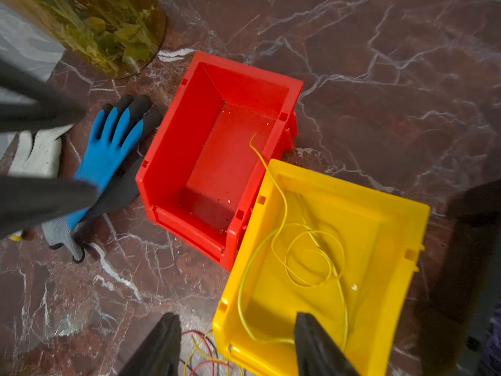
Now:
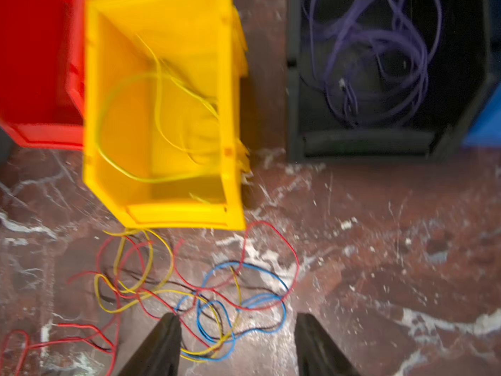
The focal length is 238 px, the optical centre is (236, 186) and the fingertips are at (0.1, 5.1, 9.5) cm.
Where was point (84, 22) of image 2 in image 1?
[262, 179]
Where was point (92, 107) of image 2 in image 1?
[243, 260]
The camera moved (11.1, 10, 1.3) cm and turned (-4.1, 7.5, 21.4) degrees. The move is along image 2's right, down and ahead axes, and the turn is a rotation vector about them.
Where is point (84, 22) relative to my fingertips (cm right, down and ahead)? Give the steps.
In image 1: (262, 179)
Lens distortion: small
Corrected for the turn = (262, 179) rotated by (4.1, -7.5, -21.4) degrees = (224, 159)
Shift in x = 224 - 84 = 140 px
Pixels from centre = 224 - 236 = -12 px
Depth = (focal length * move right - pixels from centre * move ahead) / shift = (238 * 11.1 - (-12) * 1.3) / 140 = (2641.8 - (-15.6)) / 140 = 2657.4 / 140 = 19.0 cm
Right of the camera: about -12.2 cm
Down from the camera: about -12.2 cm
From the fingertips = (right, down, depth) - fingertips = (-12.2, -12.2, 19.0) - (0.1, 5.1, 9.5) = (-12.3, -17.3, 9.5) cm
If I closed now, would that point be between the fingertips? no
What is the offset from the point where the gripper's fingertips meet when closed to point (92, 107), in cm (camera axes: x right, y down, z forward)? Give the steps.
In image 1: (243, 260)
Lens distortion: small
Corrected for the turn = (243, 260) rotated by (4.1, -7.5, -21.4) degrees = (236, 240)
Shift in x = 236 - 92 = 144 px
Pixels from centre = 236 - 236 = 0 px
Depth = (focal length * move right - pixels from centre * move ahead) / shift = (238 * 11.1 - 0 * 1.3) / 144 = (2641.8 - 0) / 144 = 2641.8 / 144 = 18.3 cm
Right of the camera: about -11.0 cm
Down from the camera: about -5.7 cm
From the fingertips = (right, down, depth) - fingertips = (-11.0, -5.7, 18.3) - (0.1, 5.1, 9.5) = (-11.1, -10.8, 8.8) cm
If I closed now, would that point be between the fingertips? no
